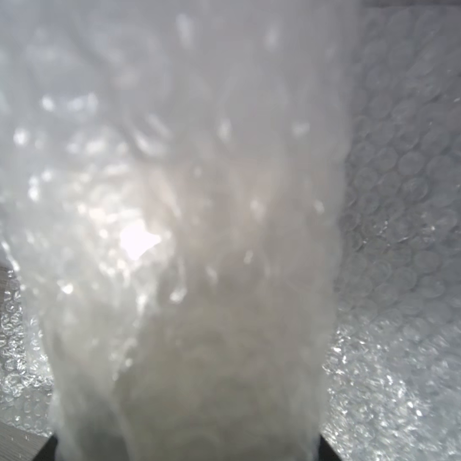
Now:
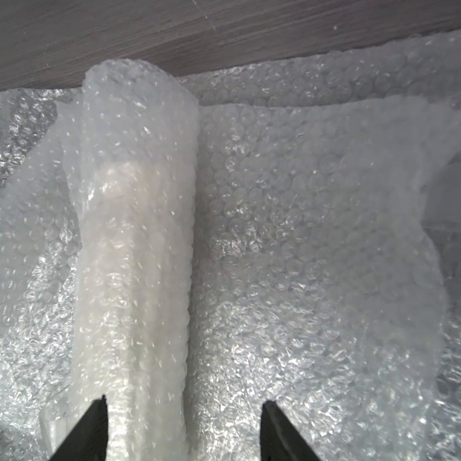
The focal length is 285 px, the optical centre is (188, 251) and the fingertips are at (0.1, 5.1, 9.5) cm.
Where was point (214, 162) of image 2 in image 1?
[375, 107]
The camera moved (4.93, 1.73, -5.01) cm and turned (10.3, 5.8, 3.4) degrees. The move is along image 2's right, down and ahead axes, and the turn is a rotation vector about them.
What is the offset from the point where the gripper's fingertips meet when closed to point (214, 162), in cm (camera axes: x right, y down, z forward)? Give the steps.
Match in image 1: (375, 107)
Lens distortion: small
Without the rotation = (375, 107) rotated by (-10.3, -5.8, -3.4) degrees = (319, 164)
Disparity in x = 319 - 214 = 105 px
Pixels from centre = 319 - 188 = 131 px
Depth = (focal length · move right - pixels from centre · move ahead) / disparity = (285 · 4.93 - 131 · (-5.01)) / 105 = (1405.05 - (-656.31)) / 105 = 2061.36 / 105 = 19.6 cm
Right of the camera ≈ 1.8 cm
Down from the camera ≈ -5.7 cm
From the fingertips = (right, down, depth) - fingertips = (1.8, -5.7, 19.6) - (0.1, 5.1, 9.5) = (1.7, -10.8, 10.1) cm
Between the fingers? no
